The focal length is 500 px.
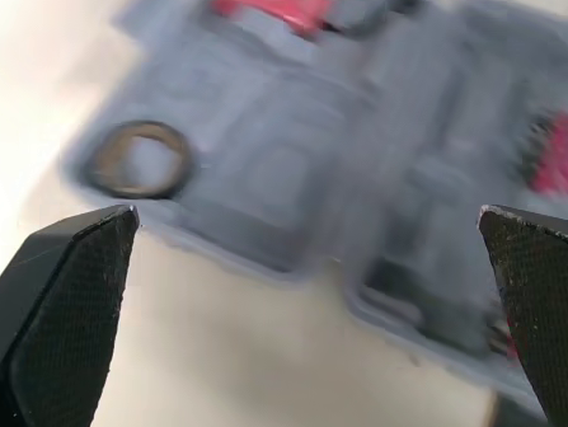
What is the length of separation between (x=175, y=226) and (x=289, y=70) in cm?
10.8

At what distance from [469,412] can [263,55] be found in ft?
0.625

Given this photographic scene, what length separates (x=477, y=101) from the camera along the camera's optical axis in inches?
9.73

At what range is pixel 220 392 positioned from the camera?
19.1 centimetres

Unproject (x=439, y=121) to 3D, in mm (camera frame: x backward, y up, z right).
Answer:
(-241, 45, 75)

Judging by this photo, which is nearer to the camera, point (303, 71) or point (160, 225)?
point (160, 225)

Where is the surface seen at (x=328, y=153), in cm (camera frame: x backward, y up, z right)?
(-23.7, 2.9, 2.1)

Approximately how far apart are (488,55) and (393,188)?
10.7 cm

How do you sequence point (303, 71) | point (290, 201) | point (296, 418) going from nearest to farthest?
1. point (296, 418)
2. point (290, 201)
3. point (303, 71)

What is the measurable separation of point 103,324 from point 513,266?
0.074m

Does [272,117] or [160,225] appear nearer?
[160,225]

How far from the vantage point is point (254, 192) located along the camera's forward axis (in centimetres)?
22.5

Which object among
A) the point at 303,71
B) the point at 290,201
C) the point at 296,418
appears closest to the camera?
the point at 296,418

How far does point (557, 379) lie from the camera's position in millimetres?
79

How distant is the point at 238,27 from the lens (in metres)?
0.266

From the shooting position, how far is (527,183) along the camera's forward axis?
23.0 cm

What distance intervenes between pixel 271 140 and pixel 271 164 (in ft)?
0.046

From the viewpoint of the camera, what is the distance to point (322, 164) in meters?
0.234

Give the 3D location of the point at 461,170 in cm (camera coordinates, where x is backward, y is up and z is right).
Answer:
(-23.3, 2.0, 8.2)

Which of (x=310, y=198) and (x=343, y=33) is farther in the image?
(x=343, y=33)

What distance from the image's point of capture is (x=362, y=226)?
8.17 inches

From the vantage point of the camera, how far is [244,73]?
25.5 centimetres

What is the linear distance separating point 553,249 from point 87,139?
19.9cm
